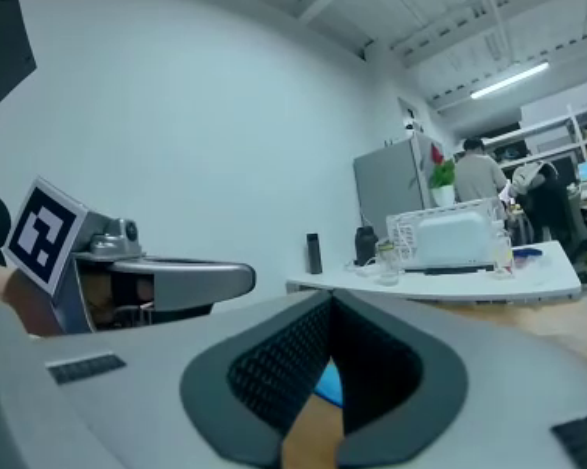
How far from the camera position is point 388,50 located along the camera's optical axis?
6.027 feet

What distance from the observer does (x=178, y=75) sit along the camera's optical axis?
0.950 m

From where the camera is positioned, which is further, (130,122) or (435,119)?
(435,119)

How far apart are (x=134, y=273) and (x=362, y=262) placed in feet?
3.997

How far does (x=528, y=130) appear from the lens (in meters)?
1.993

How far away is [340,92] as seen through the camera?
162.9 centimetres

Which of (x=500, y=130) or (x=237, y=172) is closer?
(x=237, y=172)

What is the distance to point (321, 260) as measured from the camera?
1297mm

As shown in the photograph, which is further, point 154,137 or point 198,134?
point 198,134

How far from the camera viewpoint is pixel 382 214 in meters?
1.505

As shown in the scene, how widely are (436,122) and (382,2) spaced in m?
2.348

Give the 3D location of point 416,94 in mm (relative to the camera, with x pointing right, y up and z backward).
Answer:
(1390, 1546, -2090)

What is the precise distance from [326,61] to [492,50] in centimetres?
236.0

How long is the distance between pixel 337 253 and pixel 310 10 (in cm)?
185.4

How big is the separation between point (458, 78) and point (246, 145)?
3.374m

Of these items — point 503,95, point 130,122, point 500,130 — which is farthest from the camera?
point 500,130

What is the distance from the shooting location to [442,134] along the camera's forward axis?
3.077m

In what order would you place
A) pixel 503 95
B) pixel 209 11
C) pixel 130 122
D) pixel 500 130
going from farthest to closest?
pixel 500 130 > pixel 503 95 > pixel 209 11 > pixel 130 122

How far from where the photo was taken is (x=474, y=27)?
1305mm

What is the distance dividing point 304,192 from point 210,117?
0.666 m

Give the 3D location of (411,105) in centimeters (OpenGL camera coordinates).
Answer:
(121.7, 129.7, -195.9)

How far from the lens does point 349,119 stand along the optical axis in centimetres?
166.8

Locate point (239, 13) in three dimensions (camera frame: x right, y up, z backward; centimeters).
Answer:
(-42.9, 140.8, -110.8)
